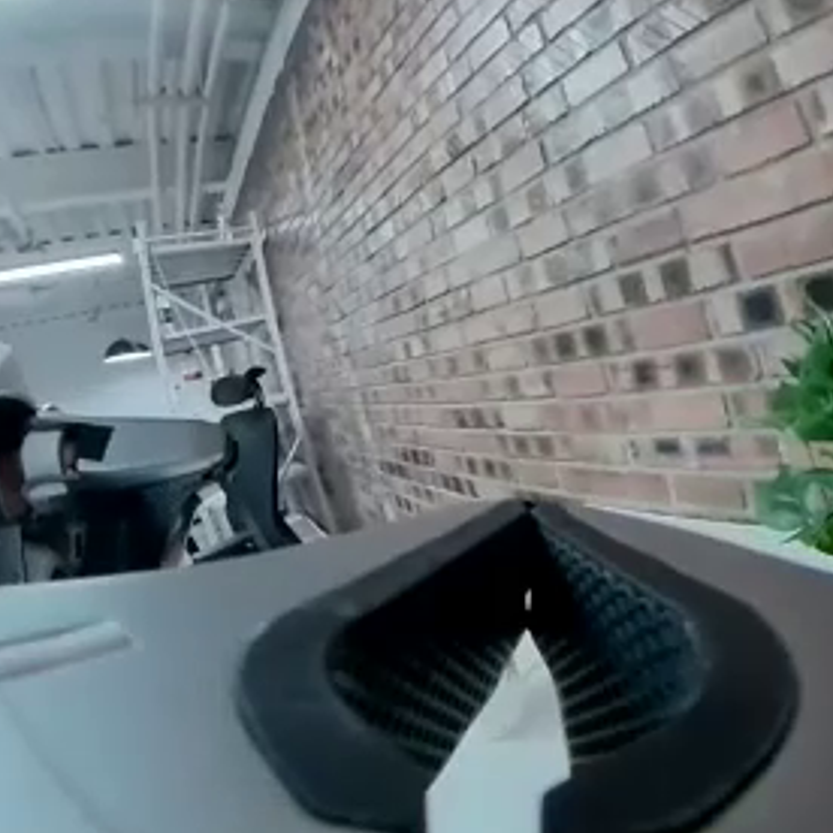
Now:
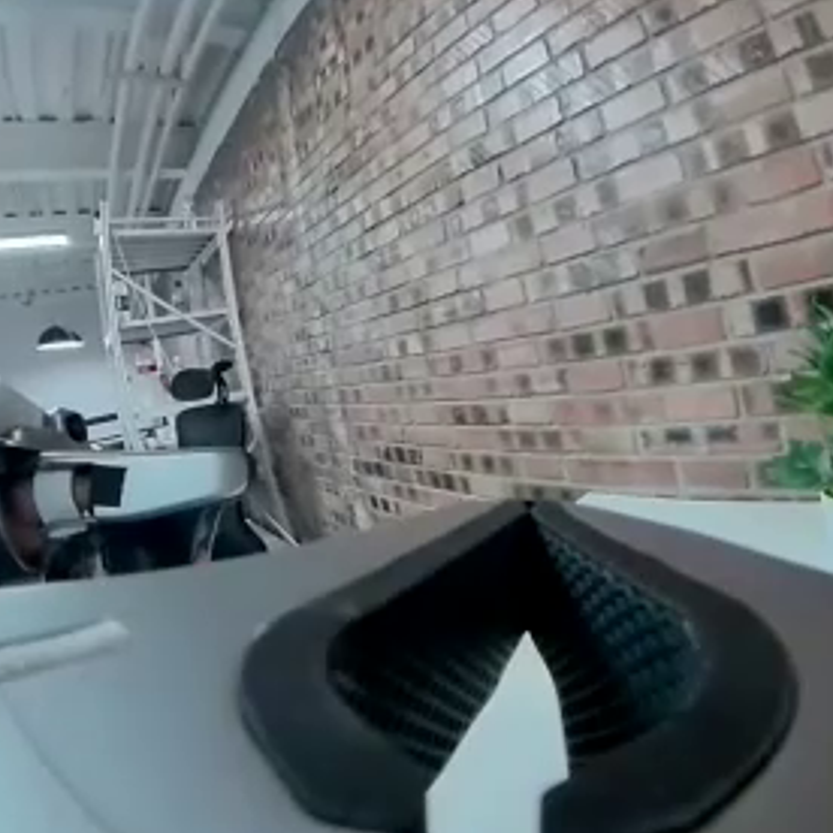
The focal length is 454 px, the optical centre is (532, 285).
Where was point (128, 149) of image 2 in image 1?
[166, 168]
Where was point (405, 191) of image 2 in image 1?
[397, 190]
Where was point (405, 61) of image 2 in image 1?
[387, 57]
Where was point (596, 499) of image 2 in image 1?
[594, 504]
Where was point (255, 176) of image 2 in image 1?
[278, 185]
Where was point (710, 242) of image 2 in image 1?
[687, 225]
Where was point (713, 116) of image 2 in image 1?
[680, 75]
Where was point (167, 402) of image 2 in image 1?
[211, 408]
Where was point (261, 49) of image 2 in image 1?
[273, 60]
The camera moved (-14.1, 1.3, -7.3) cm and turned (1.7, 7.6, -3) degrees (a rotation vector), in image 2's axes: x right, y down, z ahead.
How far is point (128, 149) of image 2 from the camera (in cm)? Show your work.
Match in image 1: (166, 168)
Lens distortion: too large to triangulate
Depth by eye: about 222.4 cm
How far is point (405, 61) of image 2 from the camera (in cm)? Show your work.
Match in image 1: (387, 57)
Lens distortion: too large to triangulate
Depth by eye: about 105.5 cm
